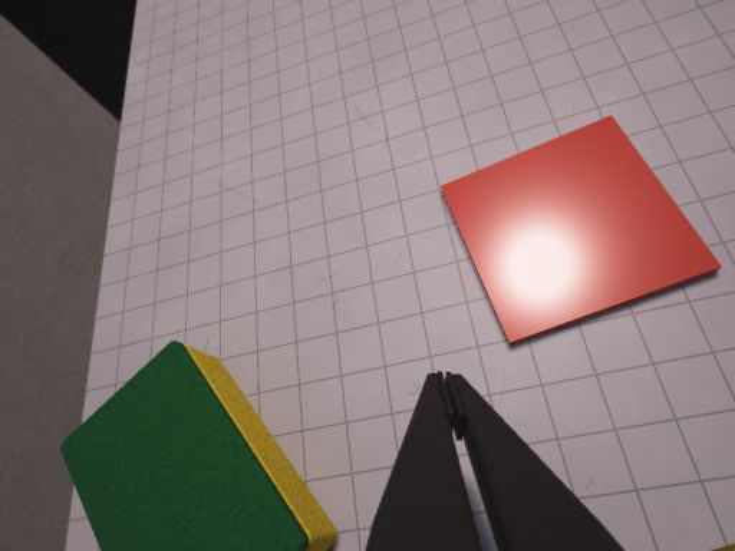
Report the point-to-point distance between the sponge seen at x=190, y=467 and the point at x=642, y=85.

278 millimetres

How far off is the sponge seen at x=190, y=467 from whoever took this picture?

193 millimetres

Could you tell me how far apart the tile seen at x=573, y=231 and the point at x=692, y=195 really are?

54 millimetres

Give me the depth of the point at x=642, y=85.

244 millimetres

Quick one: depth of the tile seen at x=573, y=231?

218 millimetres

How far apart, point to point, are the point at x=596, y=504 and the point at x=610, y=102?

190 millimetres

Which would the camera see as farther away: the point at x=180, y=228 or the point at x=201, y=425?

The point at x=180, y=228

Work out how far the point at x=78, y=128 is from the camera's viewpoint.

658 millimetres

